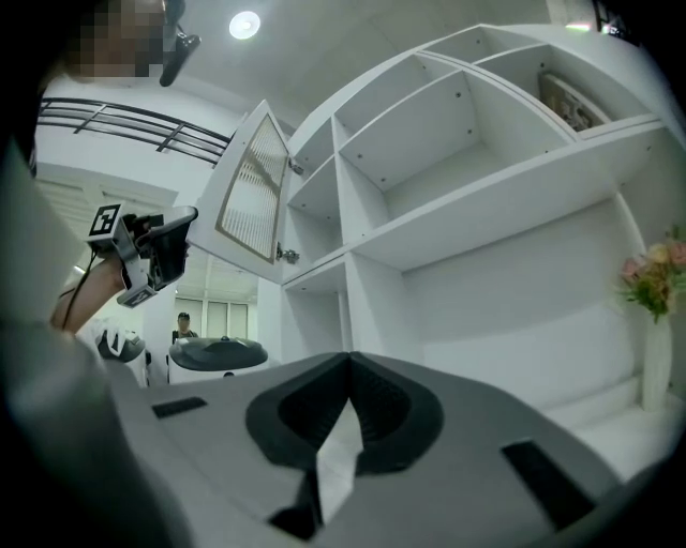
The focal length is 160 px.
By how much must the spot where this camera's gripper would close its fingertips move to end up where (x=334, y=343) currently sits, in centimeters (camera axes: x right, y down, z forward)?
(-3.5, 19.9, 44.1)

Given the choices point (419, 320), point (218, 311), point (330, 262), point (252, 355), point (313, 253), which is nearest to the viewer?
point (330, 262)

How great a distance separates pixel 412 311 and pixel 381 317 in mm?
159

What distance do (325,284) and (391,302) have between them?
19.2 cm

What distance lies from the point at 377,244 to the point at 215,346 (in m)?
0.809

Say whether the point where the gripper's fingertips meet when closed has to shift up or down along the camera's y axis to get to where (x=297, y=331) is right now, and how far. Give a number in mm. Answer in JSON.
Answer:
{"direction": "down", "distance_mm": 126}

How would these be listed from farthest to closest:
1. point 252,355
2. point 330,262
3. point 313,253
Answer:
point 252,355
point 313,253
point 330,262

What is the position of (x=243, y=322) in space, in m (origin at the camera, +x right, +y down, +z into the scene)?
(-3.702, 1.818, 5.122)

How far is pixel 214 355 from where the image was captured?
55.1 cm

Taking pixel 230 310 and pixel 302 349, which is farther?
pixel 230 310

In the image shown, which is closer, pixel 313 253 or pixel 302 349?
pixel 302 349

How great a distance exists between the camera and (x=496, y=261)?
1.010ft

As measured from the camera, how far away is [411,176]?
499 mm

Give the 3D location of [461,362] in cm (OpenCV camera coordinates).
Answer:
(28.7, 22.6, 32.5)

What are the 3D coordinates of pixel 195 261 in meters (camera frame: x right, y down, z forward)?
(-3.238, -0.227, 2.725)

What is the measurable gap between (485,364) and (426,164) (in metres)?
0.606

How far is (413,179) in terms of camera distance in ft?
1.620

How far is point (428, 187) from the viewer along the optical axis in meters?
0.455

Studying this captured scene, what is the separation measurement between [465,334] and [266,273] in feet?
1.853

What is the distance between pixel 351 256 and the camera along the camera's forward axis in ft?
0.998

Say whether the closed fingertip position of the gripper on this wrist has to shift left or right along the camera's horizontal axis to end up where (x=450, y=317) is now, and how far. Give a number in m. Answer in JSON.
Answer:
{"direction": "right", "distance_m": 0.275}

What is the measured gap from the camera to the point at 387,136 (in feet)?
1.190

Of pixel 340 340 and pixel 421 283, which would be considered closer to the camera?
pixel 421 283

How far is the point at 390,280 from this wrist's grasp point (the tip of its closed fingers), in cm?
30.8

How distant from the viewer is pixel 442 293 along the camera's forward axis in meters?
0.394

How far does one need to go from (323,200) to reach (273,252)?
0.276 m

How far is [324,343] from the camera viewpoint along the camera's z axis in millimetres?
516
